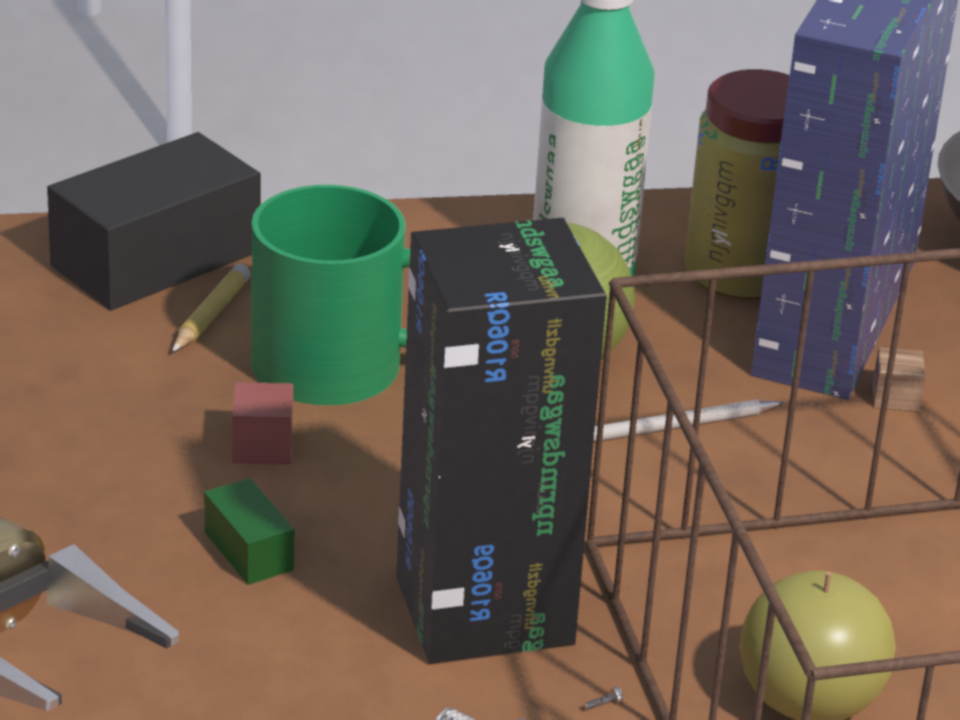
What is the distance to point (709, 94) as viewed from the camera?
1.488m

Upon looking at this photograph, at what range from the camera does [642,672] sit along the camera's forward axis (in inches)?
49.43

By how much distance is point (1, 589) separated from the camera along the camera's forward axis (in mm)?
1097

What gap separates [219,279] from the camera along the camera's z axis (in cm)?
152.2

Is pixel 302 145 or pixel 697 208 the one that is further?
pixel 302 145

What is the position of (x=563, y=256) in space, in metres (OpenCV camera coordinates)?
(0.036, -0.045, 1.190)

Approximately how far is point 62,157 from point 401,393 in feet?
5.760

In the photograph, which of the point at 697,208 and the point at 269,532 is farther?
the point at 697,208

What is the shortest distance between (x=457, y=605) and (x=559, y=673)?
59 mm

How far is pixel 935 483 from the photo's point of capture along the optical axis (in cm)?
139.6

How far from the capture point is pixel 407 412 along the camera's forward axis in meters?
1.247

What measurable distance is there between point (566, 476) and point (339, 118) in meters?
2.051

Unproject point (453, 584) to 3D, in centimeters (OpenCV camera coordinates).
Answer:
(-1.2, 10.1, 123.5)

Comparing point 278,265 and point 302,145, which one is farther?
point 302,145

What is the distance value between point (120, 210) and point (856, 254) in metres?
0.394

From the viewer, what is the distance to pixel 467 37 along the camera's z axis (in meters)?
3.418

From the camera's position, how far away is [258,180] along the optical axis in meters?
1.520

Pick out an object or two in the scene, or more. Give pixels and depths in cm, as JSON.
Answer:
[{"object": "box", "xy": [152, 219], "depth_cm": 147.9}, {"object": "jar", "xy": [736, 177], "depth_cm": 148.4}]
